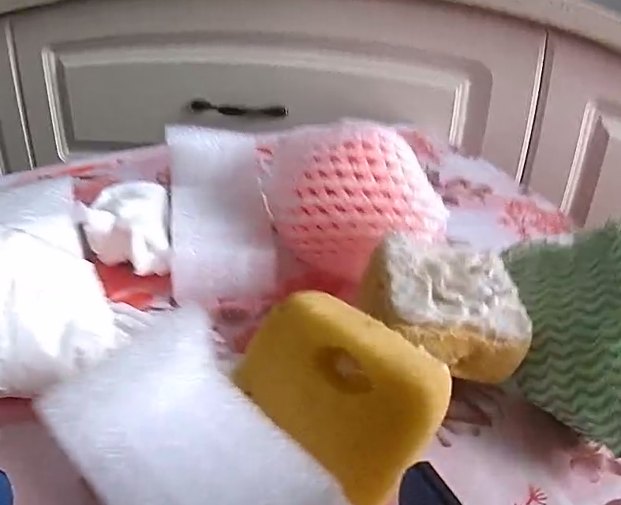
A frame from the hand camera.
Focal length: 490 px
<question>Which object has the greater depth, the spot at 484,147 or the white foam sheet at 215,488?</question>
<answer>The spot at 484,147</answer>
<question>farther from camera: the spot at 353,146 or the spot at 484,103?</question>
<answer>The spot at 484,103</answer>
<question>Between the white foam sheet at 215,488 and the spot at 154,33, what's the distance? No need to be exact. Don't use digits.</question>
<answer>Sixty-one centimetres</answer>
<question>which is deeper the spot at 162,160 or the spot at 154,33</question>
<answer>The spot at 154,33</answer>
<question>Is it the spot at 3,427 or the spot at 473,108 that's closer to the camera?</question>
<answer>The spot at 3,427</answer>
